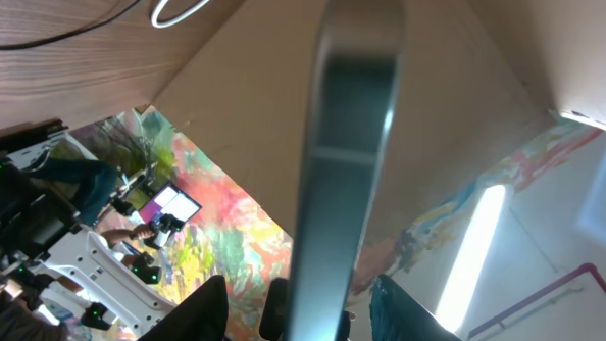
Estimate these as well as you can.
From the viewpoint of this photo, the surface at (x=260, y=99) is 0.91 m away.
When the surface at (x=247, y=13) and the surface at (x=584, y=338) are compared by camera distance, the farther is the surface at (x=584, y=338).
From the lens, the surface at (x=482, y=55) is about 0.83 m away.
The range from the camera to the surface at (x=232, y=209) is 2.76 m.
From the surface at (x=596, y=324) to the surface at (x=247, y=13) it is 2.94 m.
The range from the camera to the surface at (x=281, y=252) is 2.88 m.
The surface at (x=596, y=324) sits 2.23 m from the camera.
